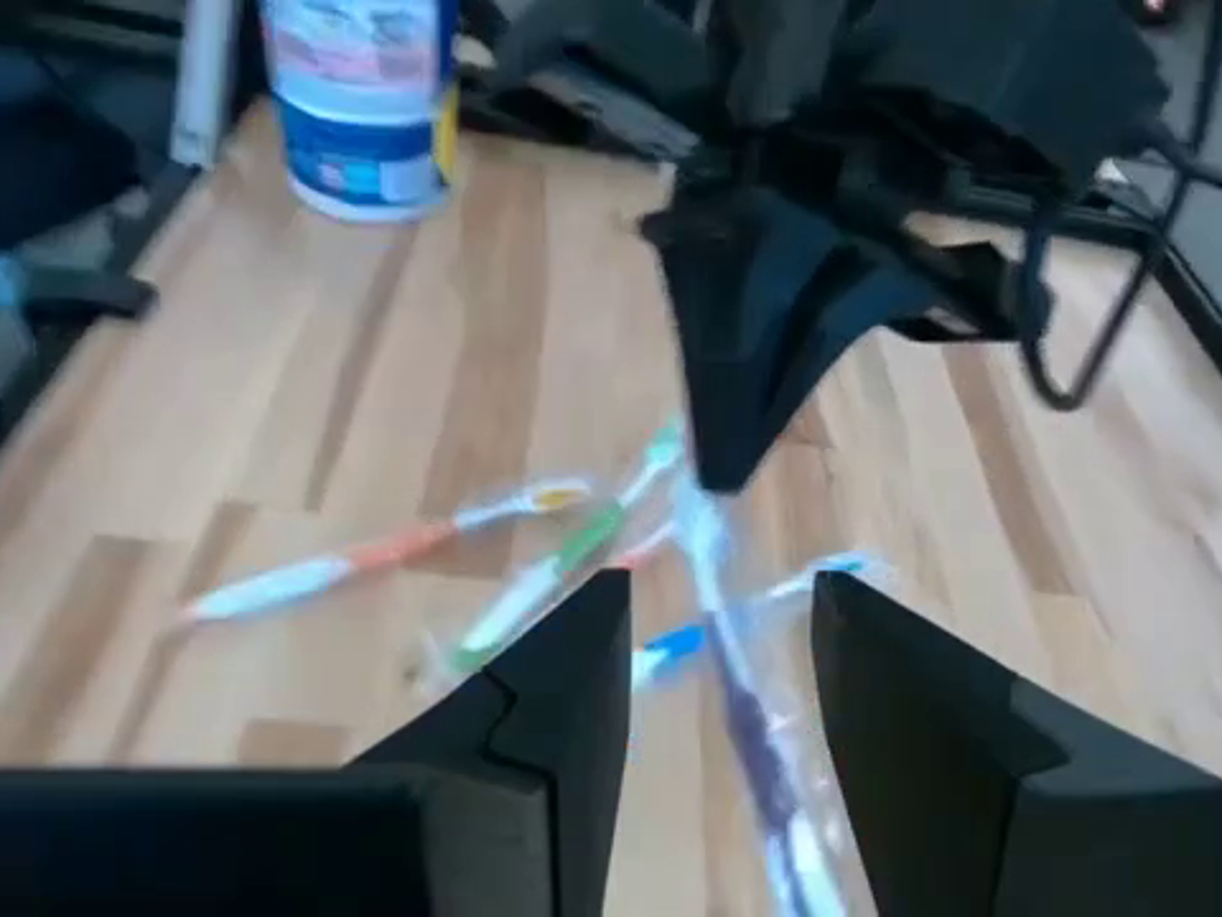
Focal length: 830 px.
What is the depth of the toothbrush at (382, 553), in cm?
36.8
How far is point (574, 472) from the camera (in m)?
0.428
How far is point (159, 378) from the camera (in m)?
0.417
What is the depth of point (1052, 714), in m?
0.066
